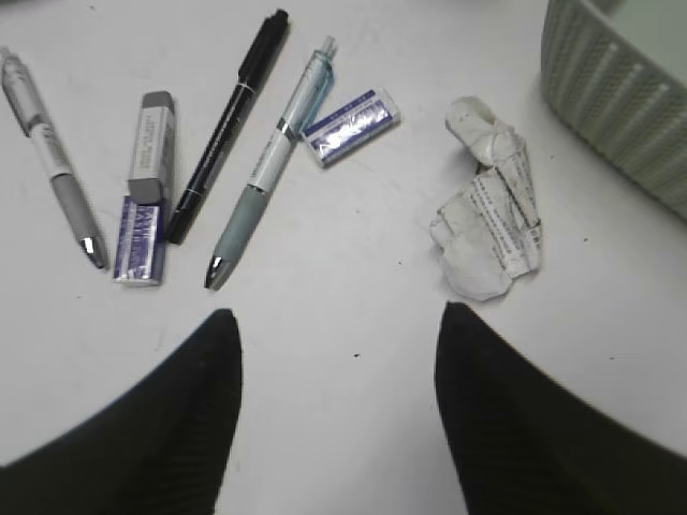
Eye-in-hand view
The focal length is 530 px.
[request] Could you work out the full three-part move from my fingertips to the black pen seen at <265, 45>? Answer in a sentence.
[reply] Move 36 mm left, 50 mm up and 197 mm forward.
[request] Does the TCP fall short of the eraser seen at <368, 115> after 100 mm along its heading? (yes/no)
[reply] yes
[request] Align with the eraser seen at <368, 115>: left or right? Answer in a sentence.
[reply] Pretty sure it's right.
